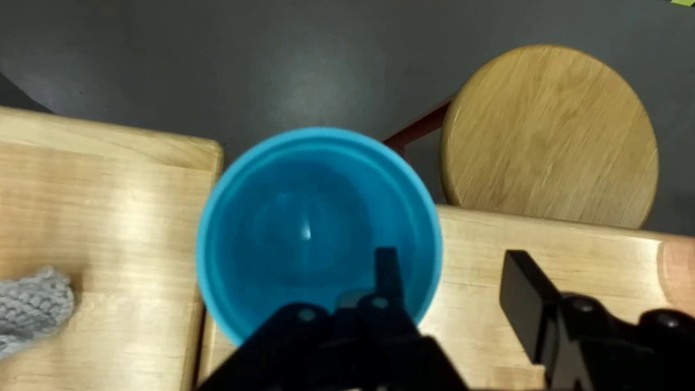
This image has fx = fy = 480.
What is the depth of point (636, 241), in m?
0.33
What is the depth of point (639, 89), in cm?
151.1
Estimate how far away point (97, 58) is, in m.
1.24
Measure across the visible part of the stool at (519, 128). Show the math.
Physical size ≈ 37.6 cm
Edges: (424, 117), (656, 144)
Size in the image = √((656 − 424)² + (144 − 117)²) = 234 px
